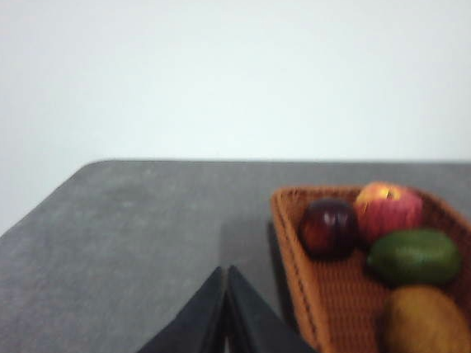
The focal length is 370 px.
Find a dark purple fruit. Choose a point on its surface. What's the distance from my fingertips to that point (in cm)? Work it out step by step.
Where the fingertips would meet: at (230, 277), depth ~ 12.3 cm
Dark purple fruit: at (327, 227), depth ~ 38.2 cm
Forward = object depth - fingertip depth = 38.2 - 12.3 = 25.9 cm
Right of the fingertips ~ 10.1 cm
Down from the fingertips ~ 1.1 cm
Straight-line distance = sqrt(forward**2 + right**2 + down**2) = sqrt(25.9**2 + 10.1**2 + 1.1**2) = 27.8 cm
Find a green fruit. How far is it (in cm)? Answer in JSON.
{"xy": [415, 255], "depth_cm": 33.9}
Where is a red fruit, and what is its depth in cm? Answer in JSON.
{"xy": [388, 209], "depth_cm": 38.6}
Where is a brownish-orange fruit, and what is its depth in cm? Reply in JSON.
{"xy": [426, 332], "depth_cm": 25.4}
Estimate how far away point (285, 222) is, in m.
0.380
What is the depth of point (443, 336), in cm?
24.9
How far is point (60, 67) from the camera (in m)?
0.682
